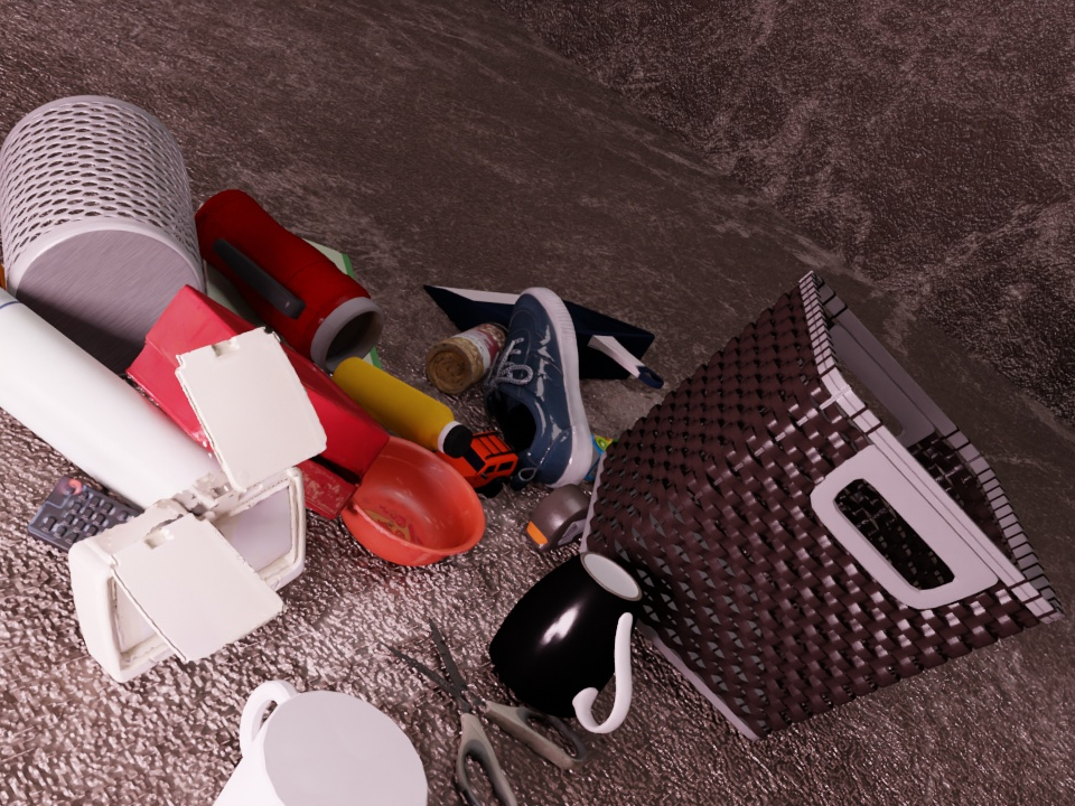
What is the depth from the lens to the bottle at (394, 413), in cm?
89.6
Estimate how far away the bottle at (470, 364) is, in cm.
107.1
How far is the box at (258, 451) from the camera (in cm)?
55.8
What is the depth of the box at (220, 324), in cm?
73.4
